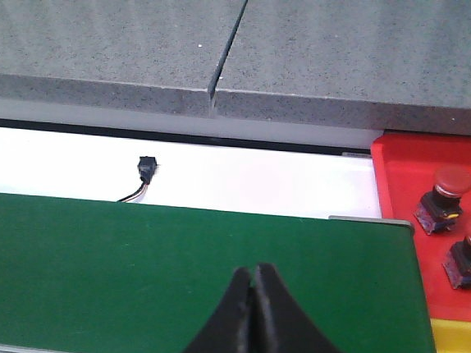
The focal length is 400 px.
> Should someone behind the camera, looking the same way, grab the small black connector at (148, 164) with their left or right hand to avoid reaching across their body?
left
> Does nudging the small black connector at (148, 164) toward the left edge of the picture mean closing in on the red button at (454, 180) sideways?
no
